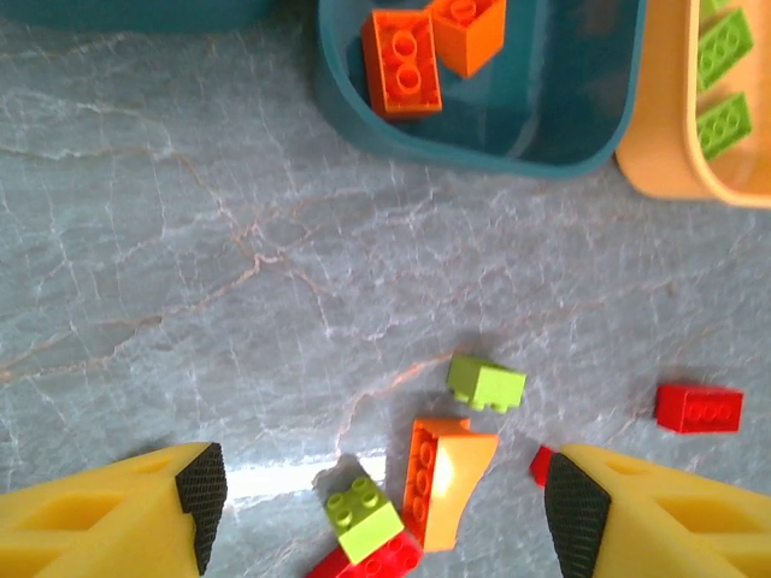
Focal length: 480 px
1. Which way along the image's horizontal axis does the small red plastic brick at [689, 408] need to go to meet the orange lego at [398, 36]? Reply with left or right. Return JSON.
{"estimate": "left"}
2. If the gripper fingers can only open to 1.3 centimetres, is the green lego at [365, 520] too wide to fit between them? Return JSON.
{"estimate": true}
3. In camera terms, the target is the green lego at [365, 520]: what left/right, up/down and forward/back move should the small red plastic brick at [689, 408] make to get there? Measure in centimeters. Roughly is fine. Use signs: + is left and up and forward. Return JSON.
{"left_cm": 23, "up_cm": -3, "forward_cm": -10}
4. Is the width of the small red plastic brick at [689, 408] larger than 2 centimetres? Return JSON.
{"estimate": true}
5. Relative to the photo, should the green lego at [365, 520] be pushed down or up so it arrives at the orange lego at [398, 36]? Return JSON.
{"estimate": "up"}
